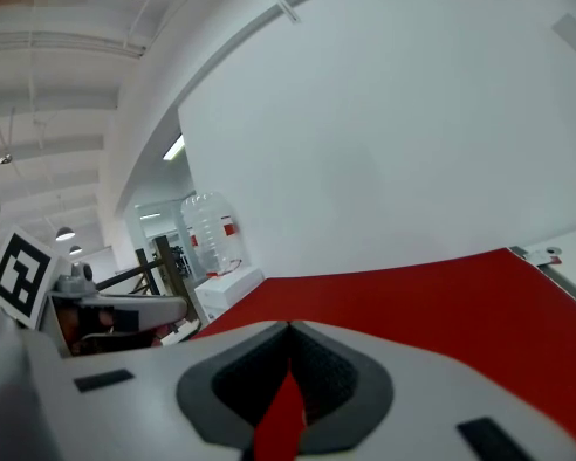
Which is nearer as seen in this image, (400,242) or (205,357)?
(205,357)

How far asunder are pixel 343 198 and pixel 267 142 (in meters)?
0.457

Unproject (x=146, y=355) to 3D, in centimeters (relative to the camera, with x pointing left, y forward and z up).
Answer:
(5.4, 4.8, -4.8)

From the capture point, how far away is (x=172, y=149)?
9.840 feet

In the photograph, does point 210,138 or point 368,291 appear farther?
point 210,138

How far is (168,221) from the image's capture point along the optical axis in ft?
14.353

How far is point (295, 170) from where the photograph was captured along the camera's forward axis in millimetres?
781

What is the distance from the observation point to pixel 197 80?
931 mm

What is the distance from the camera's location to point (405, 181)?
57.9 centimetres

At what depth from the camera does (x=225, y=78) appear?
0.837 m

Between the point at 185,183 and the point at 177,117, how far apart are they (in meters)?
3.613

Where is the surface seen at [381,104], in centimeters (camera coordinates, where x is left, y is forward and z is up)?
(-35.3, 54.8, 48.0)

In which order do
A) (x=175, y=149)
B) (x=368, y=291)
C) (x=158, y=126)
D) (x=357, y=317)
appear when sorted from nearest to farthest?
(x=357, y=317)
(x=368, y=291)
(x=158, y=126)
(x=175, y=149)

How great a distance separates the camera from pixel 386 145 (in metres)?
0.580

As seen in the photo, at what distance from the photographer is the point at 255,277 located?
0.973 metres

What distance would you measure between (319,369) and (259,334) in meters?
0.036

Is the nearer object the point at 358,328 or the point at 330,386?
the point at 330,386

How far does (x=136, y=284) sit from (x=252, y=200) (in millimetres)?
3438

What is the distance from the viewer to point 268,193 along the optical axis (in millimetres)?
877

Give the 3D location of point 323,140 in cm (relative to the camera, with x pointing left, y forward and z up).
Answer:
(-14.9, 68.9, 37.4)

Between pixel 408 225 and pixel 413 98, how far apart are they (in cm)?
48.1

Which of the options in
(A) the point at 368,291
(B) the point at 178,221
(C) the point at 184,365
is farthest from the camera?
(B) the point at 178,221

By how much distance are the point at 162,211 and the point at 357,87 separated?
16.791 ft
